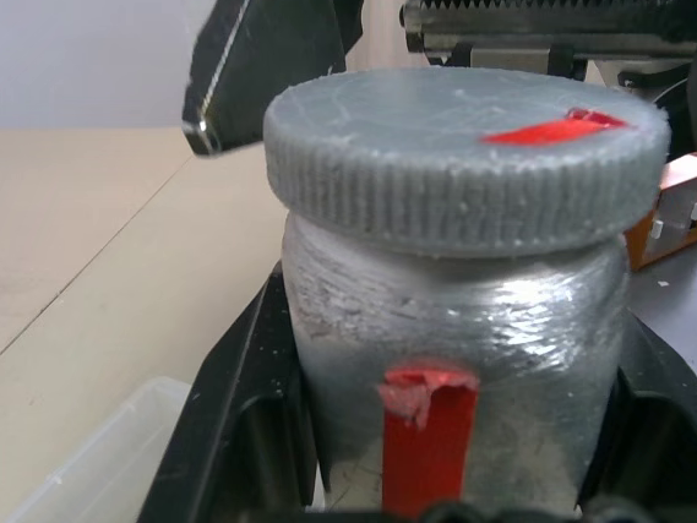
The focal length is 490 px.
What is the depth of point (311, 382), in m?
0.064
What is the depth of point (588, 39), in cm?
10.0
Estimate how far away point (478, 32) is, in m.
0.107
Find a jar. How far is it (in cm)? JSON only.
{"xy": [526, 297], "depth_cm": 5.3}
